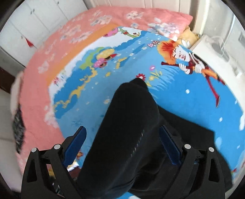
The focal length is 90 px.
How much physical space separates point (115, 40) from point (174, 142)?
472mm

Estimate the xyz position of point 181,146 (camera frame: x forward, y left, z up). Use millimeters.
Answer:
(63, -50, -39)

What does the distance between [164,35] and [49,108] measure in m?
0.656

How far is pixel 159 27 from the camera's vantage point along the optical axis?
0.341 metres

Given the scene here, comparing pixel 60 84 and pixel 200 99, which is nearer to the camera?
pixel 200 99

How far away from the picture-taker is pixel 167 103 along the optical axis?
243mm

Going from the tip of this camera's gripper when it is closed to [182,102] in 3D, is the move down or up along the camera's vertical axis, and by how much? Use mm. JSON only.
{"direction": "up", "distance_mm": 35}

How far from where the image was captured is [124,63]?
0.326m

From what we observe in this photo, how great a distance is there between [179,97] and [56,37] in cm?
131.5

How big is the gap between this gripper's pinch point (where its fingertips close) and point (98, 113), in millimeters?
169

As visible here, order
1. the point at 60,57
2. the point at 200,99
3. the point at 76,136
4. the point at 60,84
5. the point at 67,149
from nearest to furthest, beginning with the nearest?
the point at 67,149
the point at 76,136
the point at 200,99
the point at 60,84
the point at 60,57

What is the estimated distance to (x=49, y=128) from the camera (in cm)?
31.9

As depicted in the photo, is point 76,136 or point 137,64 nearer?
point 76,136

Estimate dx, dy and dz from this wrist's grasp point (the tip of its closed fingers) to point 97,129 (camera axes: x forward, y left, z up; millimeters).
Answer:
(136, 79, -45)

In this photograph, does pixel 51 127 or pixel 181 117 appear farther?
pixel 51 127

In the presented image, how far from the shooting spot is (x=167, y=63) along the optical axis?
0.924 ft

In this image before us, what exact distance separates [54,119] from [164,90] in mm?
440

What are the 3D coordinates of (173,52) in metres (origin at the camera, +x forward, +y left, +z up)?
(0.291, -0.193, 0.190)

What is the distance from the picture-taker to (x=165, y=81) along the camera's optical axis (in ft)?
0.869

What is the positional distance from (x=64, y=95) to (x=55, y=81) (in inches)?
5.51

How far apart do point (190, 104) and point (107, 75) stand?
0.949 ft

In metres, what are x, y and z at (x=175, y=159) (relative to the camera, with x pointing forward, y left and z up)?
(0.059, -0.044, -0.048)

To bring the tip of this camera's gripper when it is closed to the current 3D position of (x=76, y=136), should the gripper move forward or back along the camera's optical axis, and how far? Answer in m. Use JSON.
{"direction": "back", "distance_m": 0.047}

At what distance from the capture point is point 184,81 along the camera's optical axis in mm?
250

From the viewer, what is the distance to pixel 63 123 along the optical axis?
304 millimetres

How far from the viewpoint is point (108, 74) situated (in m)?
0.326

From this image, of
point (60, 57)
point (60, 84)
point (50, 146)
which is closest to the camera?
point (50, 146)
